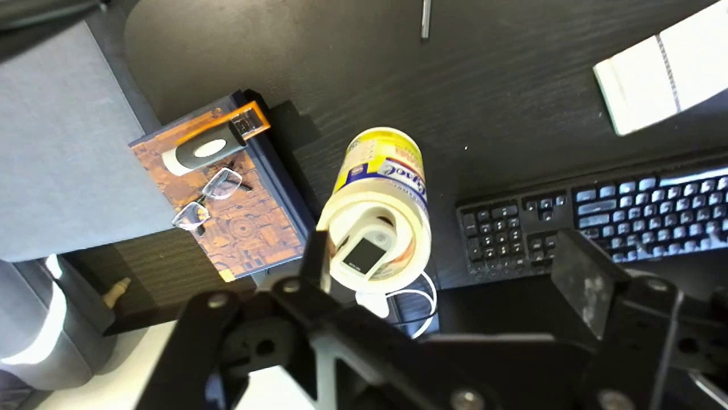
how far away is the point at (209, 144) from the camera in this shot
I need it in millimeters. No need to be exact. Leave out the unit.
437

How far does the camera sit from the dark screen at (370, 249)? I need it in millimeters. No need to be exact. Leave out the unit.
361

depth of the point at (151, 40)
I need it in millimeters. No need to be exact. Leave out the unit.
519

